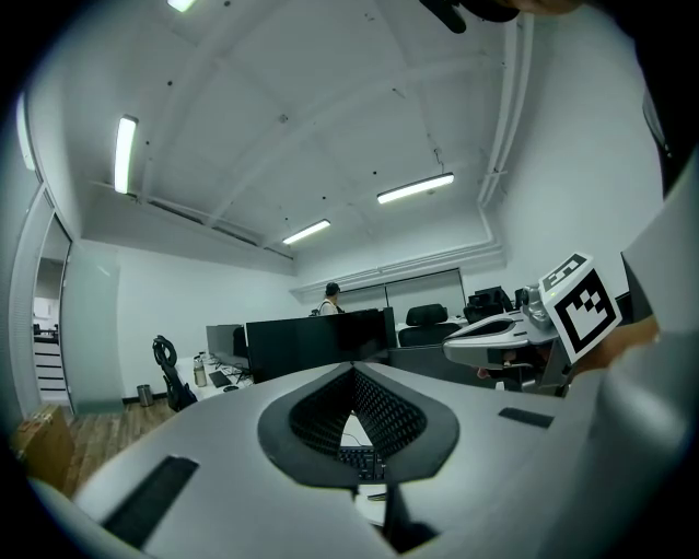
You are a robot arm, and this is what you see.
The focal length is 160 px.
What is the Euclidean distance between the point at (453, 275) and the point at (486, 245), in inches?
36
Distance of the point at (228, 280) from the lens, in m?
3.00
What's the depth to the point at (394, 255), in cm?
350
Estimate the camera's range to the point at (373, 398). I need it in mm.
83
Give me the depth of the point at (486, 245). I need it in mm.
2548
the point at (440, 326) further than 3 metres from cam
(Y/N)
N.
